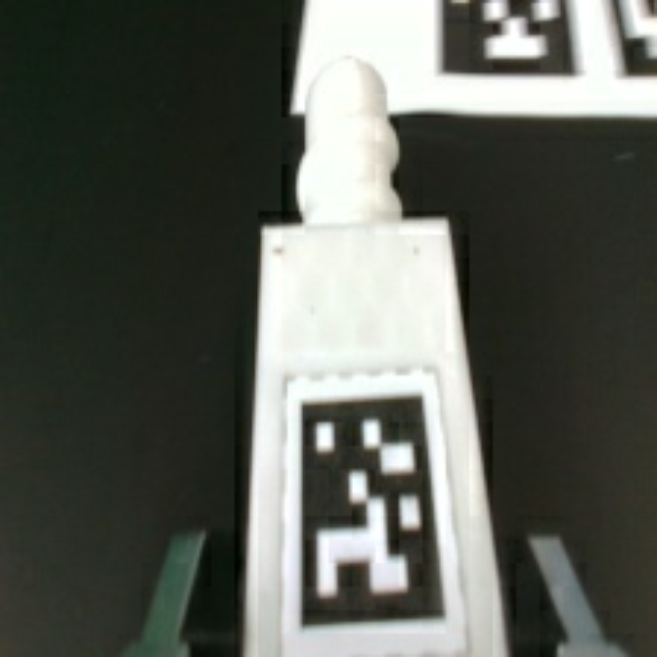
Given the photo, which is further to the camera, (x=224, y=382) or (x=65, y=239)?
(x=65, y=239)

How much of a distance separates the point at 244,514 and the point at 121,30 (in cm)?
13.6

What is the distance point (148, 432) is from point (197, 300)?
1.06 inches

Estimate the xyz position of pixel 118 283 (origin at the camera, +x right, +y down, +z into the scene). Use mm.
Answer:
(-69, -7, 150)

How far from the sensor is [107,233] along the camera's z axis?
15.7cm

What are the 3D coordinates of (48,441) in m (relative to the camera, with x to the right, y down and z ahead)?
(-0.082, 0.019, 0.133)

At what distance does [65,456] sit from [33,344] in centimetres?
2.8

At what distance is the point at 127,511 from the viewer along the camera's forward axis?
0.12m

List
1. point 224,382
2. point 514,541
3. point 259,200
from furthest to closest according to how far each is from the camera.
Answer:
point 259,200 > point 224,382 > point 514,541

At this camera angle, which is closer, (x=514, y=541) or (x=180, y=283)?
(x=514, y=541)

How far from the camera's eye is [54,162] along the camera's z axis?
170 mm

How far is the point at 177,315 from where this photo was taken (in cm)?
14.3

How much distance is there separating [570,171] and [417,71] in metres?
0.06

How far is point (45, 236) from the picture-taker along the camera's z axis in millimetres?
159

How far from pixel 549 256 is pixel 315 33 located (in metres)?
0.10

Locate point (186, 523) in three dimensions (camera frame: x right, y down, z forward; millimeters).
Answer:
(-39, 30, 122)

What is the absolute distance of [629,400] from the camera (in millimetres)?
122

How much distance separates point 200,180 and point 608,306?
0.13 meters

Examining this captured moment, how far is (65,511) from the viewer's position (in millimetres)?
126

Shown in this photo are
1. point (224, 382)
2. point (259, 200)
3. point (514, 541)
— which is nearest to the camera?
point (514, 541)

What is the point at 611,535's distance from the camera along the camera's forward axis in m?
0.11

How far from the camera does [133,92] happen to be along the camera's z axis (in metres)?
0.18
